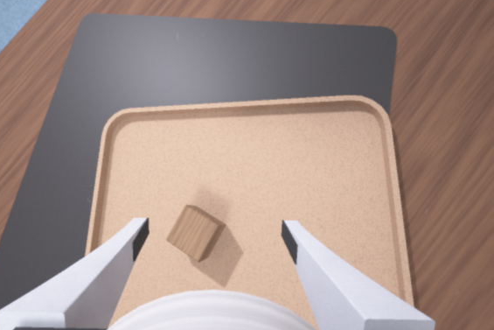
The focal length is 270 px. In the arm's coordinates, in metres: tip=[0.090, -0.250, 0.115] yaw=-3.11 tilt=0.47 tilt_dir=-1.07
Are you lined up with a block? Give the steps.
Block: pixel (196, 233)
Going straight down, the gripper lands at: (246, 222)
Gap right in the picture ≈ -0.043 m
Gap up in the picture ≈ -0.010 m
Picture right, in the arm's axes = (cos(yaw), sin(yaw)) = (cos(-3.11), sin(-3.11)) = (-1.000, -0.032)
Picture up, in the arm's axes = (-sin(yaw), cos(yaw)) = (0.032, -1.000)
Move = gap right · picture right + gap up · picture up = -0.043 · (-1.000, -0.032) + (-0.010) · (0.032, -1.000) = (0.043, 0.011) m
Goal = tip + move = (0.090, -0.250) + (0.043, 0.011) = (0.133, -0.239) m
Distance to move = √(0.043² + 0.011²) = 0.044 m
Lined up (within 0.02 m)? 0.044 ≥ 0.02, so no
